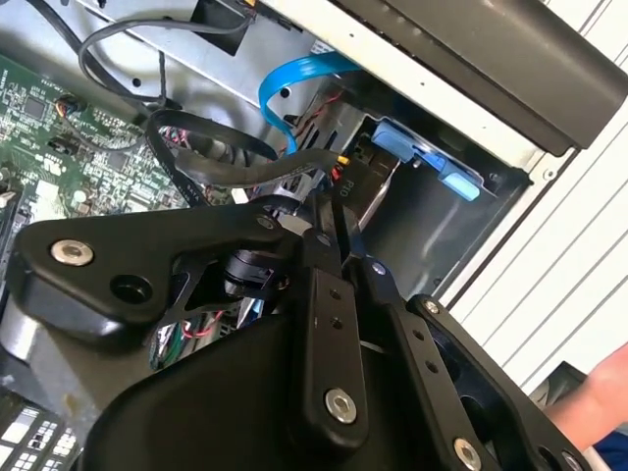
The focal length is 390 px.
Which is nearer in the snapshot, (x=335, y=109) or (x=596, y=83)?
(x=596, y=83)

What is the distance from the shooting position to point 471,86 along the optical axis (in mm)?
129

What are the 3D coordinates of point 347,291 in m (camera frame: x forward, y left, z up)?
(0.100, -0.009, -0.015)

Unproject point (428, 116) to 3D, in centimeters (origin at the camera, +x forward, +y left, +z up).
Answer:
(14.5, -4.3, 4.4)

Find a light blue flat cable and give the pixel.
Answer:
(291, 73)

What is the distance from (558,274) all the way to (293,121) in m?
0.304

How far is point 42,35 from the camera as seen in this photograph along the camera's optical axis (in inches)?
10.10

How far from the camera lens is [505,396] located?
91mm

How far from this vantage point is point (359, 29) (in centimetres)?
12.1

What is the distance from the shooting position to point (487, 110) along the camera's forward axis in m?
0.133

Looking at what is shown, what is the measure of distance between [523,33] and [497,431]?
0.120m

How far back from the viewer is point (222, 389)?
0.219 ft

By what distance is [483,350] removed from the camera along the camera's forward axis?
10.7 centimetres

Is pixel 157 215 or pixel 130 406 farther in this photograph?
pixel 157 215

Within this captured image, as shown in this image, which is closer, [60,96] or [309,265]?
[309,265]

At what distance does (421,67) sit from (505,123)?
3.7 cm

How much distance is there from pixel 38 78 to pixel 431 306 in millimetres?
287

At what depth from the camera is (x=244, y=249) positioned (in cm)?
10.5
